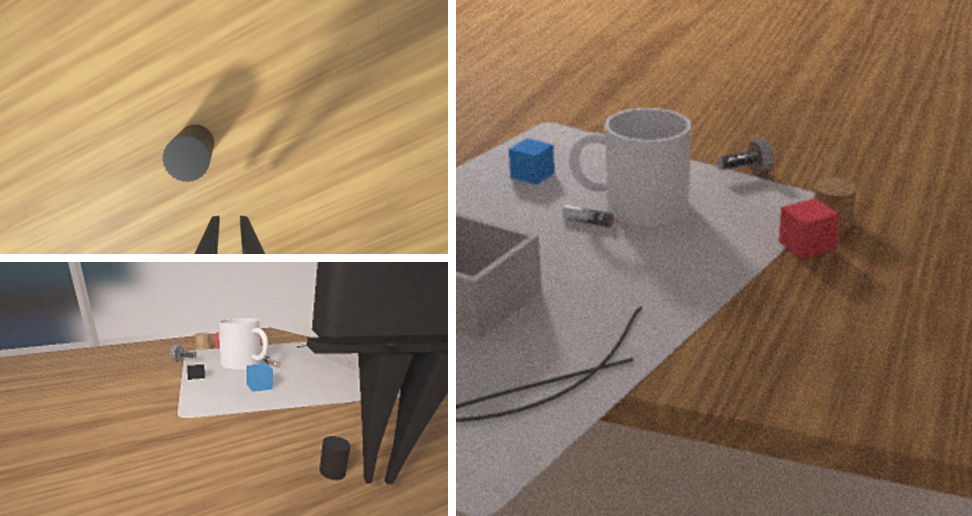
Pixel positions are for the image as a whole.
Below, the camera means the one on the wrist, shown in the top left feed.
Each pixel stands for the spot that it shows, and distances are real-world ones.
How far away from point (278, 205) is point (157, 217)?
76mm

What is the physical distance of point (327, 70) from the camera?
0.411 ft

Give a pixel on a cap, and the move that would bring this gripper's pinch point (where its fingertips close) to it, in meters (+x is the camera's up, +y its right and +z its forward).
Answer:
(189, 153), offset (0.036, -0.019, -0.016)

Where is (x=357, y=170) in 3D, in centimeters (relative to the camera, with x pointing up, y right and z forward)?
(-2.6, 7.8, 13.5)

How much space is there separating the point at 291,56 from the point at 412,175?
101 mm

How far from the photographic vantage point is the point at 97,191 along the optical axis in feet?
0.464

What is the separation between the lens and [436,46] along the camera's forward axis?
4.79 inches

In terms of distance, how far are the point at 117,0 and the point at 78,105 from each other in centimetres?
6.2

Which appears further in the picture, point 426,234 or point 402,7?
point 426,234

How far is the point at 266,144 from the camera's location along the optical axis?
0.134 metres

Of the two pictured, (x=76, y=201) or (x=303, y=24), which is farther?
(x=76, y=201)

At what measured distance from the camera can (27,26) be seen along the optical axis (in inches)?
4.91

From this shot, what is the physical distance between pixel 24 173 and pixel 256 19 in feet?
0.540

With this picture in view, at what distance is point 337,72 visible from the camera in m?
0.125

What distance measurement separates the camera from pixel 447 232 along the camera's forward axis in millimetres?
141

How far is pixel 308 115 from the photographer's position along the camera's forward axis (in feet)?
0.426

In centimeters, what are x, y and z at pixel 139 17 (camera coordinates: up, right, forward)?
(5.8, -4.5, 12.3)
